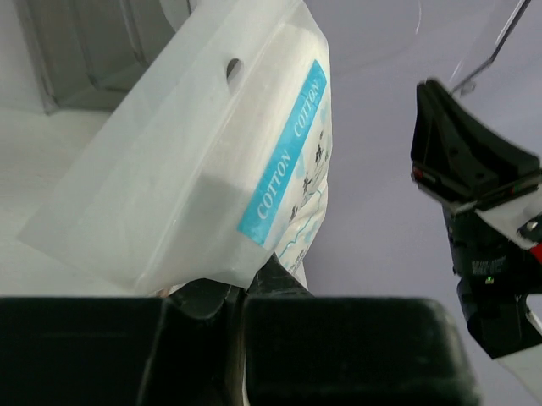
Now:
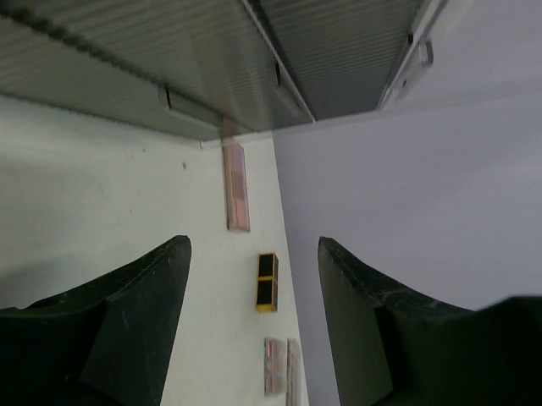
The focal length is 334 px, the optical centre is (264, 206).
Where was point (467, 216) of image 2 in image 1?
hidden
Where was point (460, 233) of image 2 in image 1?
hidden
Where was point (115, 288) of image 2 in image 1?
on the gripper
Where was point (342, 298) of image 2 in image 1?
on the gripper
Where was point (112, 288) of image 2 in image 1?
on the gripper
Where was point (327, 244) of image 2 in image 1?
on the gripper
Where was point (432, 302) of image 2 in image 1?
on the gripper
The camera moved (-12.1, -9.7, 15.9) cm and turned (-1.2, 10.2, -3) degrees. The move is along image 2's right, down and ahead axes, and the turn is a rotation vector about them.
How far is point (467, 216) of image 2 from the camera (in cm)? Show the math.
Match in image 1: hidden, so can't triangulate
Estimated depth: about 63.7 cm
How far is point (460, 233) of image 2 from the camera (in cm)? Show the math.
Match in image 1: hidden, so can't triangulate
Estimated depth: about 64.0 cm
